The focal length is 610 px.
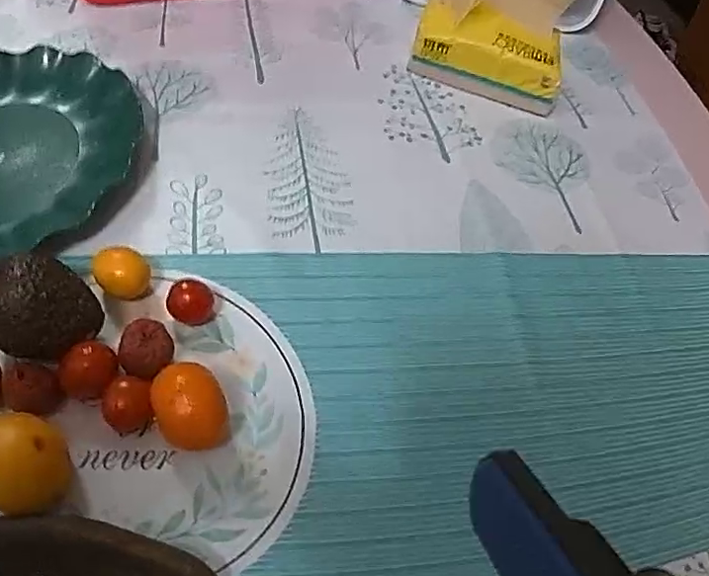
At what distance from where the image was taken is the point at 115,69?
1.411 feet

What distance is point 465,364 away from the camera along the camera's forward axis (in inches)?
14.38

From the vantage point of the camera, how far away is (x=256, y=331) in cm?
35.2

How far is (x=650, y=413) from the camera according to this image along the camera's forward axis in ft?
1.21

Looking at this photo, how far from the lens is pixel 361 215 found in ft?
1.37

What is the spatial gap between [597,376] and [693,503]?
0.11m

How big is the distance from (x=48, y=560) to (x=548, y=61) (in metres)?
0.51

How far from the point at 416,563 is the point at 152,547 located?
135 mm

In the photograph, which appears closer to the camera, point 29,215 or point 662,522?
point 662,522

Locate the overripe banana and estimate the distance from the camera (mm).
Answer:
(93, 558), 237 mm

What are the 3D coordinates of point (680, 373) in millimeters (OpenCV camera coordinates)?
(239, 60, 389)

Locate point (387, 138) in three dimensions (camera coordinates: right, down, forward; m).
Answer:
(0.028, -0.116, 0.466)

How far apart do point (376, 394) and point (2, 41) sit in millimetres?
480

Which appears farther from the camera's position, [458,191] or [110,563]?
[458,191]

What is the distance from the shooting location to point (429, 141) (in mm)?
471

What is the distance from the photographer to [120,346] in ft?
1.01

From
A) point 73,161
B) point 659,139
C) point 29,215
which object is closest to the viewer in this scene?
point 29,215

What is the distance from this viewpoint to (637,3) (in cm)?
234.9
